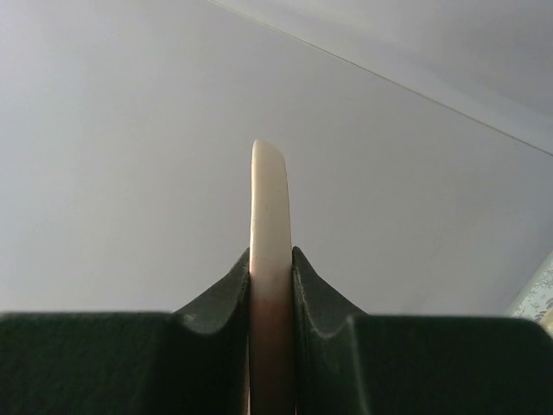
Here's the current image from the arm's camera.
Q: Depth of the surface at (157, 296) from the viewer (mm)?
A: About 609 millimeters from the camera.
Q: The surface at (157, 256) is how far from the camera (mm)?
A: It's 581 millimeters away.
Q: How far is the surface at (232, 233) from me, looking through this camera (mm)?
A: Around 561 millimeters.
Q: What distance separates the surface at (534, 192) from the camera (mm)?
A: 515 millimeters, roughly.
